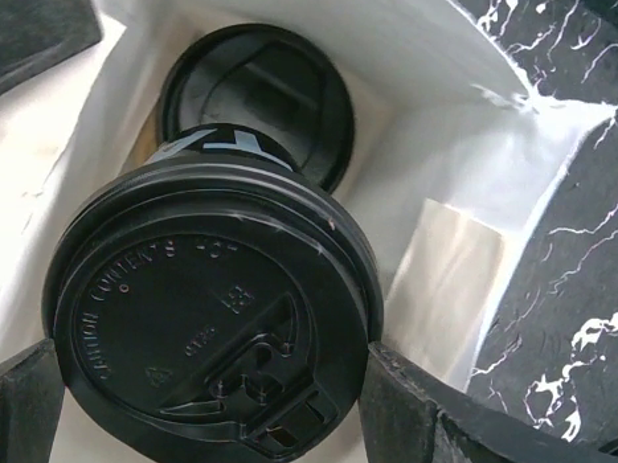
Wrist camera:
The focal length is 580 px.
Could a parallel gripper set to 5.3 cm close around the black lid at (212, 298)? Return a boolean.
False

what is distance of the black lid at (212, 298) to the camera
Tell me briefly.
Close to 13.7 cm.

